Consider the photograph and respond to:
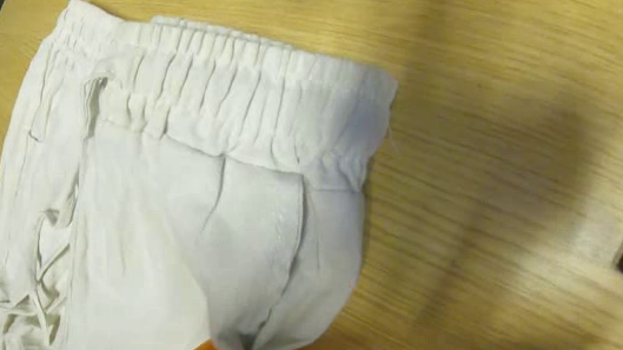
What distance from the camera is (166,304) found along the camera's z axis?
15.9 cm

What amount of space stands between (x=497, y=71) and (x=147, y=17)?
0.619 feet

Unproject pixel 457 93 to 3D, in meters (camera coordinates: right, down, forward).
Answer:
(0.050, -0.030, 0.118)

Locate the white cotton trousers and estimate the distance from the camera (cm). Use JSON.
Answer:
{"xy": [167, 212], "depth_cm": 15.6}

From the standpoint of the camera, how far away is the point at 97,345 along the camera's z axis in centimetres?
17.9

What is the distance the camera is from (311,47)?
0.144 metres

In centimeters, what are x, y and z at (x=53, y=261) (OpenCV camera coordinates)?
(-16.8, 6.7, 20.1)

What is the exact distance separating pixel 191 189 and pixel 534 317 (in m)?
0.143

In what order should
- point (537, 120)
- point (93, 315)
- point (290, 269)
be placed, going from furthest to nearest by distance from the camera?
point (93, 315) → point (290, 269) → point (537, 120)

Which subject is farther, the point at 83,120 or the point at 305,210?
the point at 83,120

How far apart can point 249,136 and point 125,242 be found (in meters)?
0.092

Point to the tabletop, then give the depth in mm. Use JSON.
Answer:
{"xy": [522, 37], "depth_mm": 107}

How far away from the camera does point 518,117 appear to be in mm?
108

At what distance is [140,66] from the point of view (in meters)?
0.168

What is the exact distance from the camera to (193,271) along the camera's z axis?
14.7 centimetres

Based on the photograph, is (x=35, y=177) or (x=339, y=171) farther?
(x=35, y=177)

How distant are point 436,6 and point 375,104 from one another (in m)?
0.049

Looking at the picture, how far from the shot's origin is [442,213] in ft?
0.388

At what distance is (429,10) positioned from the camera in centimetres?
12.2
